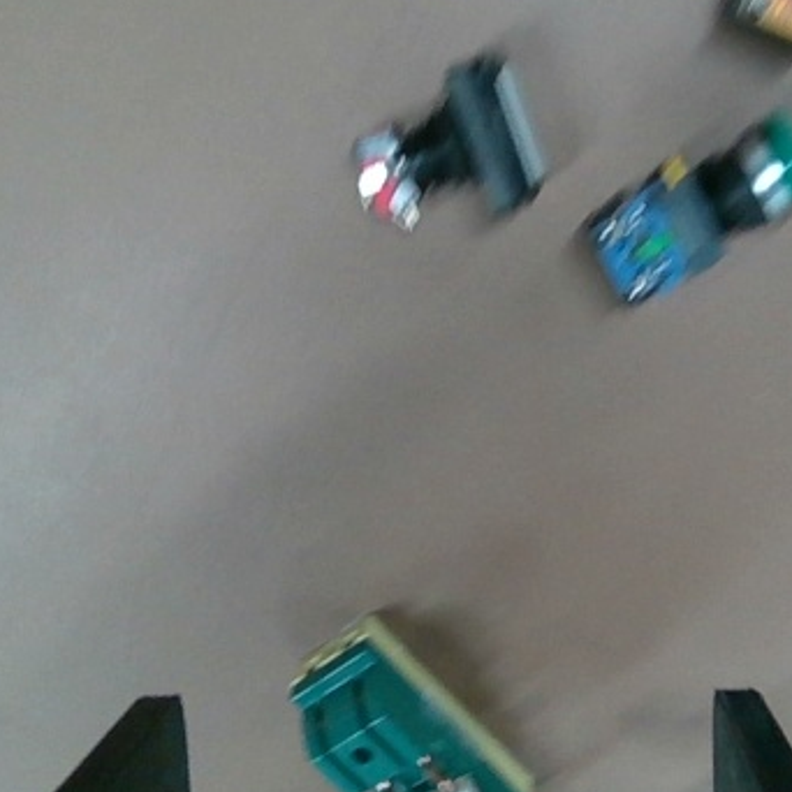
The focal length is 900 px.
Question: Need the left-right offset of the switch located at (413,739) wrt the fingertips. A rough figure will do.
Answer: Left 3 cm.

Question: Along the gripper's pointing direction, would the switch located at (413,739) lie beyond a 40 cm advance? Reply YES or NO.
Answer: NO.

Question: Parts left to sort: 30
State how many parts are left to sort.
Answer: There are 30 parts left to sort.

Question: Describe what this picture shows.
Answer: A slightly blurry view from a gripper shows a few small electrical components, including a teal one at the bottom and others at the upper right, lying on a plain grey-brown surface.

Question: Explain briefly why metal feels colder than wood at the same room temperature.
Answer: Metal conducts heat away from your skin faster than wood does.

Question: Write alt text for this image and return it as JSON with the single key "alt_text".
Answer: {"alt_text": "Small electrical parts scattered on a grey-brown surface, with dark gripper fingers at the lower corners"}

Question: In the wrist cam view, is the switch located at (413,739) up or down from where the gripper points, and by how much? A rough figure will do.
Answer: Down 11 cm.

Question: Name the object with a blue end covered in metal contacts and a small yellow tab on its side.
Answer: A push-button switch, most likely

